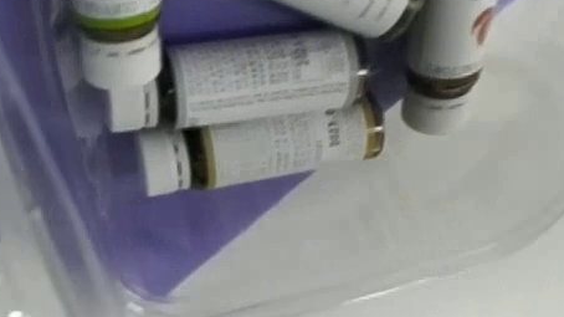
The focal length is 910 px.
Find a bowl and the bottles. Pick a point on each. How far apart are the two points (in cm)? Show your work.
Bowl: pixel (490, 202), depth: about 36.4 cm
Bottles: pixel (260, 77), depth: about 25.9 cm
Gap across the image: about 10.3 cm
Depth gap = 36.4 - 25.9 = 10.5 cm
Distance = sqrt(gap across the image^2 + depth gap^2) = sqrt(10.3^2 + 10.5^2) = 14.7 cm
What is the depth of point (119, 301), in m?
0.35
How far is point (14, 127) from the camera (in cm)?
28.7
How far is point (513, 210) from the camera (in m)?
0.37
